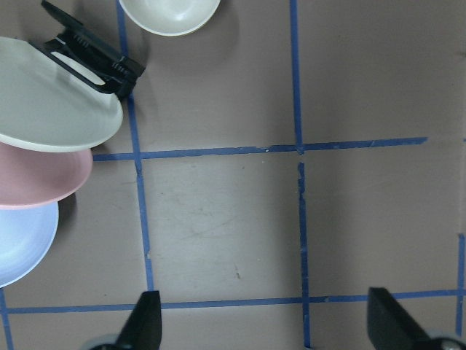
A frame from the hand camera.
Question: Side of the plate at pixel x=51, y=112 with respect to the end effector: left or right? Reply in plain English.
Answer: Aligning the TCP with the plate at pixel x=51, y=112 requires a shift to the left.

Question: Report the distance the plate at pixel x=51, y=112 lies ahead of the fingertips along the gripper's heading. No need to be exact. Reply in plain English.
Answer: Projected onto the approach axis, the distance from the fingertips to the plate at pixel x=51, y=112 comes to 25 centimeters.

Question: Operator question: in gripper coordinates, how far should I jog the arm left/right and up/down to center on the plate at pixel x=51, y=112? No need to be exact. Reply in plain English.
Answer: Aligning the claw with the plate at pixel x=51, y=112 in gripper coordinates takes 23 centimeters left and 11 centimeters up.

